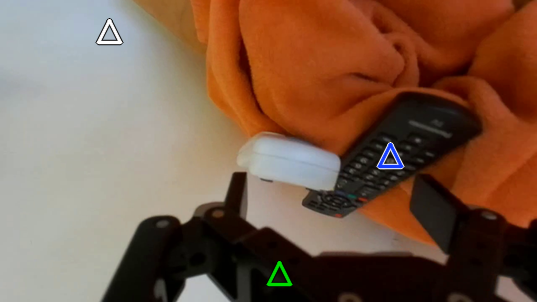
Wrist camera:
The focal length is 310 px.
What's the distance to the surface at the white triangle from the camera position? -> 37.8 cm
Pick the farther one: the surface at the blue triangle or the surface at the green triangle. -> the surface at the blue triangle
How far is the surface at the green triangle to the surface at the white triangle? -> 40.2 cm
